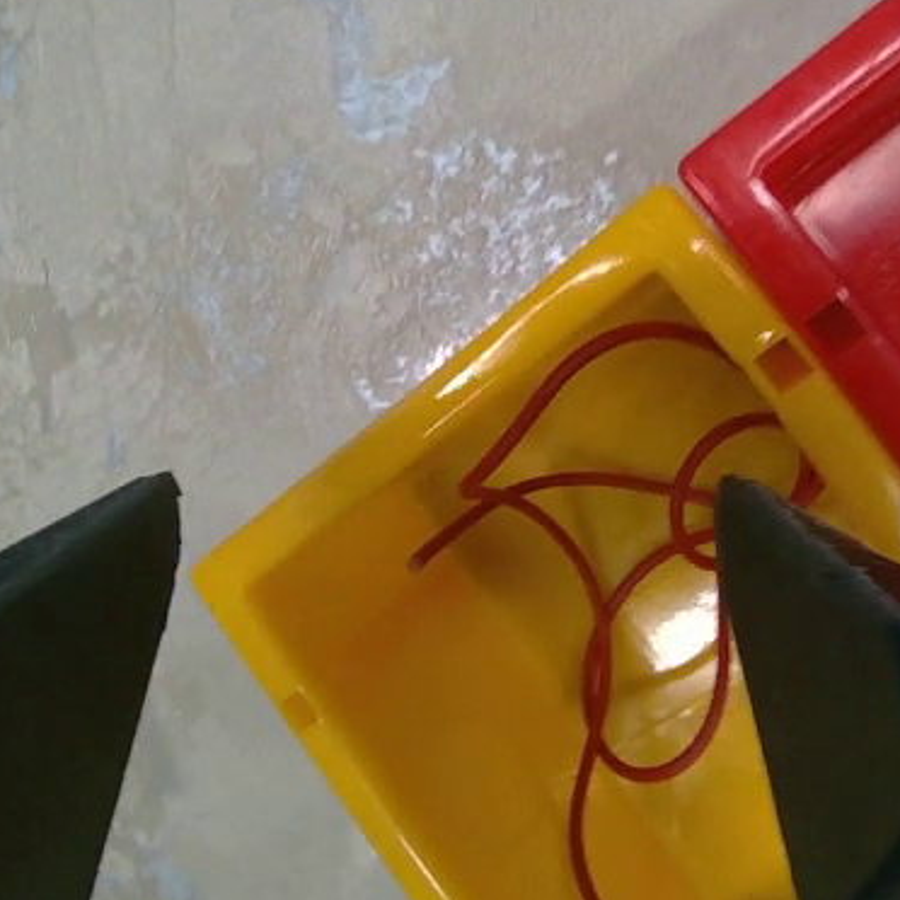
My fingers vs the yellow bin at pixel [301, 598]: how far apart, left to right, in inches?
left 1.2 inches
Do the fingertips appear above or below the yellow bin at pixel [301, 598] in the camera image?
above
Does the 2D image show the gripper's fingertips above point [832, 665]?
yes
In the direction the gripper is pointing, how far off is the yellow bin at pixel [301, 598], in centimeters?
approx. 0.7 centimeters
